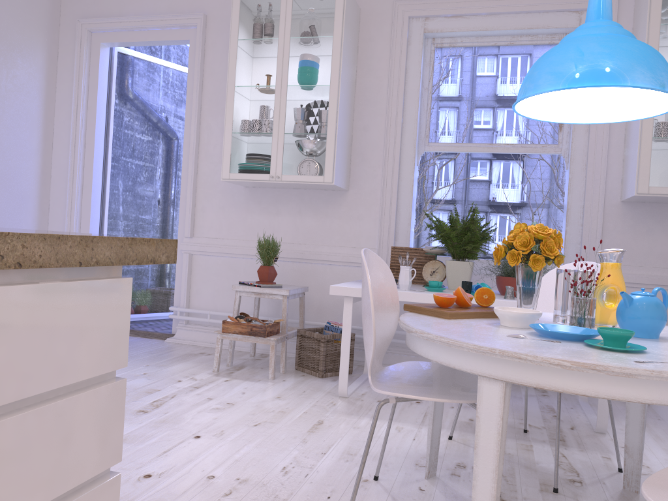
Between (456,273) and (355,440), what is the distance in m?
1.28

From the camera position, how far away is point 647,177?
10.8 ft

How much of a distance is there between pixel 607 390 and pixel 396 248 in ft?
8.33

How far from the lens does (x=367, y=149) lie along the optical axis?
13.6ft

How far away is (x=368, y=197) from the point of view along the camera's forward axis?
414 cm

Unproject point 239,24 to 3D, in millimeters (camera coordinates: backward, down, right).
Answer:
(-3986, -1557, -649)

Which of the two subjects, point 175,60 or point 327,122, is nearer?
point 327,122

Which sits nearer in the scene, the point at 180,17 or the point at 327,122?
the point at 327,122

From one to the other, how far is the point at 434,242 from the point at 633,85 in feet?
18.0

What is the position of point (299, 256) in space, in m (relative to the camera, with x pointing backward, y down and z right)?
(-4.25, 0.04, -0.25)

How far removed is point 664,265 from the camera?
3.63 metres

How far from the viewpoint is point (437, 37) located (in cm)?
414

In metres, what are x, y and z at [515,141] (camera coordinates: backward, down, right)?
(-4.01, -0.76, 1.26)

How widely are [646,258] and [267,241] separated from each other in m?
2.41

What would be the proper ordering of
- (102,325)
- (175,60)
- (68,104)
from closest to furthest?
(102,325)
(68,104)
(175,60)

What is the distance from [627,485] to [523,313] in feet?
3.15

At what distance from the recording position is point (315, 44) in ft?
12.6

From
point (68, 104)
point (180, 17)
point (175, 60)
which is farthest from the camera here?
point (175, 60)

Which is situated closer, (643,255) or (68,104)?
(643,255)

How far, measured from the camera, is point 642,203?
12.0 feet

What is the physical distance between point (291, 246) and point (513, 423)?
6.73 feet

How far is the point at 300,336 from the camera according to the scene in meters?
3.82

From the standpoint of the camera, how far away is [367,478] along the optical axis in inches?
83.4
